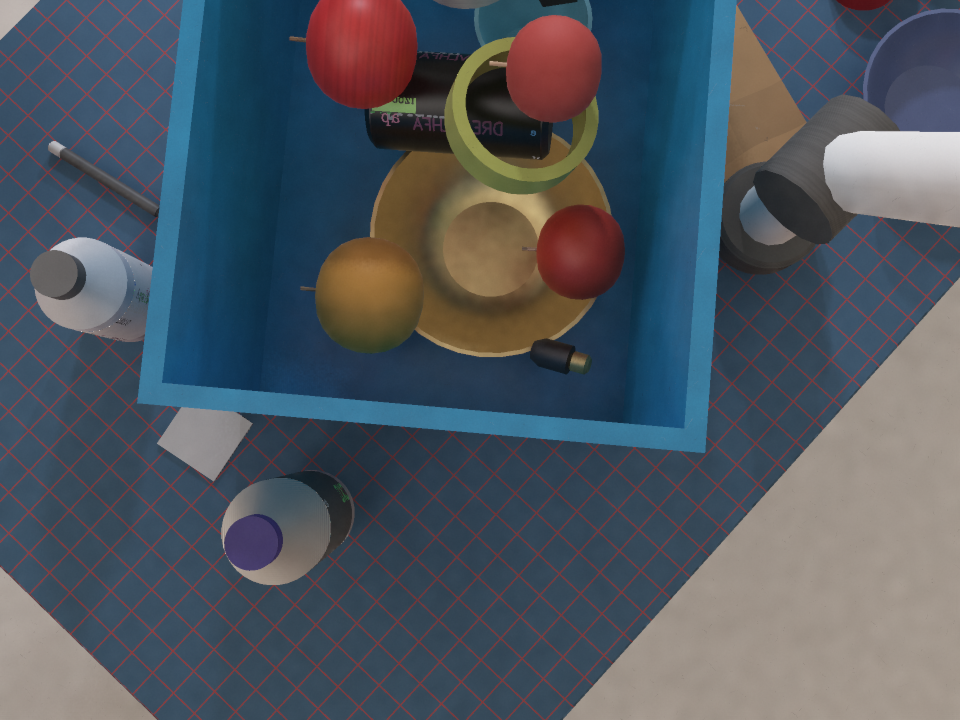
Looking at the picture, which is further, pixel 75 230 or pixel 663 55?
pixel 75 230

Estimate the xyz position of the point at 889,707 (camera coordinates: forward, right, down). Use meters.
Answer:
(1.343, 0.588, 0.499)

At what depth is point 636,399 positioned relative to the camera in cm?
65.3

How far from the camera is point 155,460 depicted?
0.711m

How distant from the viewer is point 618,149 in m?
0.724

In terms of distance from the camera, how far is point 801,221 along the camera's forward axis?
1.888 feet

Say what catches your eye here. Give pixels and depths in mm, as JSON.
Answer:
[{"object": "pen", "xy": [104, 178], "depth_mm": 717}]

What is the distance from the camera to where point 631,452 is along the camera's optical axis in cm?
71.1

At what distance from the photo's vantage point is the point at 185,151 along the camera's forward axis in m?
0.503

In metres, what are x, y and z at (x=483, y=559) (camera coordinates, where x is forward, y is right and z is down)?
(0.705, 0.003, 0.150)

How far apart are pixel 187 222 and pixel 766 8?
0.489m

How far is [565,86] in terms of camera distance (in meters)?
0.525

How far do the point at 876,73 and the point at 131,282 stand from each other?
0.569 m

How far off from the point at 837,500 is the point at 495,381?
33.47 inches

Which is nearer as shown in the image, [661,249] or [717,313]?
[661,249]

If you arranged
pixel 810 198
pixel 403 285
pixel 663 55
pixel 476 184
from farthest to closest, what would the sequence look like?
1. pixel 476 184
2. pixel 663 55
3. pixel 403 285
4. pixel 810 198

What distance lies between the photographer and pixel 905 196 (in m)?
0.485

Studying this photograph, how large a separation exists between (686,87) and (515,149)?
0.384ft
